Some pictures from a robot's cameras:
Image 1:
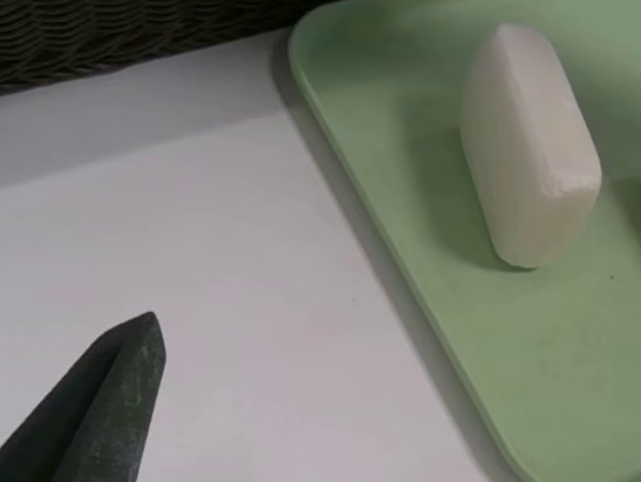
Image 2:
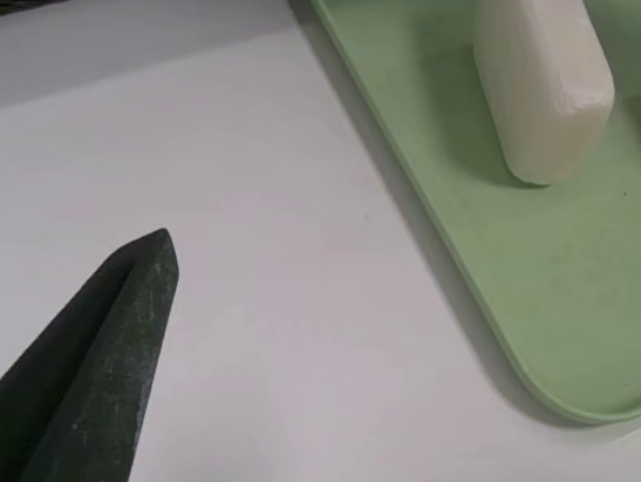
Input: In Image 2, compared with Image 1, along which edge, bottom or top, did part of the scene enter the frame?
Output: Bottom.
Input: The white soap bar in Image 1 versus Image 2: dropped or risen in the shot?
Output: Dropped.
